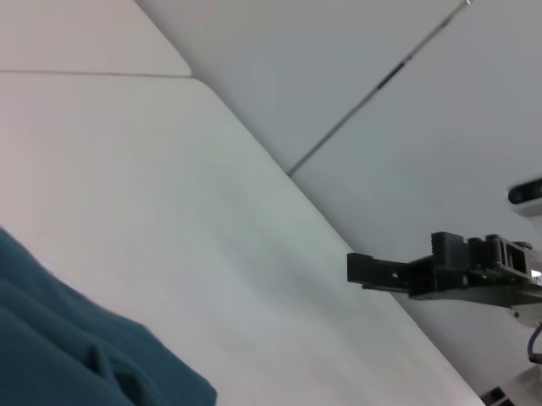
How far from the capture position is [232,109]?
2.313ft

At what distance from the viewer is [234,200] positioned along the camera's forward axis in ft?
1.763

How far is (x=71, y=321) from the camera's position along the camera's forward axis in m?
0.297

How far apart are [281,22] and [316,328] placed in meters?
0.387

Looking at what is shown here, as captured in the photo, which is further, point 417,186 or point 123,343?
point 417,186

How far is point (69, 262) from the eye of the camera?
33.0 centimetres

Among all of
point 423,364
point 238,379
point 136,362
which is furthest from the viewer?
point 423,364

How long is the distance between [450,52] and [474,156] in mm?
125

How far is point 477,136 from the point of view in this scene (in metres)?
0.607

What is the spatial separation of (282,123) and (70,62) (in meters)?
0.285

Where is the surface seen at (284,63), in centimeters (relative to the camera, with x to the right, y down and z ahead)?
(2.5, -18.4, 66.5)

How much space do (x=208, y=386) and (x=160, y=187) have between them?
7.42 inches

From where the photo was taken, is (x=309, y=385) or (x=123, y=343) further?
(x=309, y=385)

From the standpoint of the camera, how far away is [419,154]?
635mm

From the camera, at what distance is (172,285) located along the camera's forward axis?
0.384 metres

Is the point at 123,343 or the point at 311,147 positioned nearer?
the point at 123,343

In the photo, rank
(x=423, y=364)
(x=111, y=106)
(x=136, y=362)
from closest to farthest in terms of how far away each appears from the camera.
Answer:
(x=136, y=362)
(x=111, y=106)
(x=423, y=364)

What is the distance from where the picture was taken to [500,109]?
0.593 m

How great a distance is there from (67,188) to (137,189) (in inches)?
2.72

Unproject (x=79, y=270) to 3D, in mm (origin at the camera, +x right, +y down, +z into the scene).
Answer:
(-119, 41, 332)

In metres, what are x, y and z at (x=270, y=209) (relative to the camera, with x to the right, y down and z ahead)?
(0.006, 0.003, 0.585)

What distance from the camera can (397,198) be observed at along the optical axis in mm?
657

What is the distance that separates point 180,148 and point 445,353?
1.396 feet
